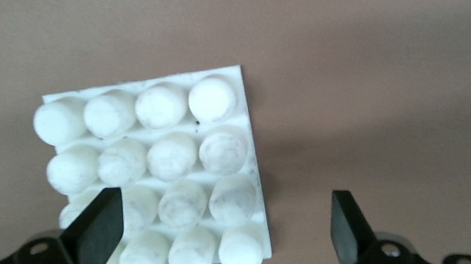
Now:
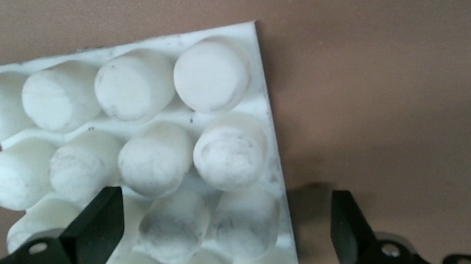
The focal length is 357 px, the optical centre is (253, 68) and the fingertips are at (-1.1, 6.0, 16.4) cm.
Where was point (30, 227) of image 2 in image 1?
[79, 207]
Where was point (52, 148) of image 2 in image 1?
[97, 151]
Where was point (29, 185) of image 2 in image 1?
[83, 175]
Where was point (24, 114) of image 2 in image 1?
[83, 125]
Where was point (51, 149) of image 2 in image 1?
[96, 151]
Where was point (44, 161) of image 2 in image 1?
[94, 158]
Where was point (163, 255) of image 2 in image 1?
[175, 224]
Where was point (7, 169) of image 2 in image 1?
[68, 163]
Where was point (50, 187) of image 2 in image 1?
[97, 176]
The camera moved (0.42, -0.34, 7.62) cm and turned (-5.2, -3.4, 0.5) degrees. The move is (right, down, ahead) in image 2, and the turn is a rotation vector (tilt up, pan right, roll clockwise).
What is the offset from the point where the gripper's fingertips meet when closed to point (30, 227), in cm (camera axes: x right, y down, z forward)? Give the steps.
In image 1: (79, 207)
Lens distortion: small
Without the rotation = (79, 207) rotated by (5.2, 3.4, -0.5) degrees = (110, 169)
Parallax in x = 110 - 30 = 80 px
Pixels from centre = 110 - 253 = -143 px
Depth = (focal length * move right - pixels from centre * move ahead) / parallax = (357 * 0.42 - (-143) * 7.62) / 80 = (149.94 - (-1089.66)) / 80 = 1239.6 / 80 = 15.5 cm
Right of the camera: about -9.8 cm
Down from the camera: about 7.0 cm
From the fingertips = (right, down, depth) - fingertips = (-9.8, 7.0, 15.5) - (-1.1, 6.0, 16.4) = (-8.7, 1.0, -0.9) cm
Between the fingers? no
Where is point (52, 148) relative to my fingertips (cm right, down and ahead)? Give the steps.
In image 1: (97, 151)
Lens distortion: small
Without the rotation = (97, 151) rotated by (5.2, 3.4, -0.5) degrees = (125, 117)
Parallax in x = 125 - 52 = 73 px
Pixels from centre = 125 - 253 = -128 px
Depth = (focal length * move right - pixels from centre * move ahead) / parallax = (357 * 0.42 - (-128) * 7.62) / 73 = (149.94 - (-975.36)) / 73 = 1125.3 / 73 = 15.4 cm
Right of the camera = (x - centre x) * depth / focal length = (52 - 253) * 15.4 / 357 = -8.7 cm
Down from the camera = (y - centre y) * depth / focal length = (148 - 68) * 15.4 / 357 = 3.5 cm
From the fingertips = (right, down, depth) - fingertips = (-8.7, 3.5, 15.4) - (-1.1, 6.0, 16.4) = (-7.6, -2.5, -1.0) cm
Between the fingers? no
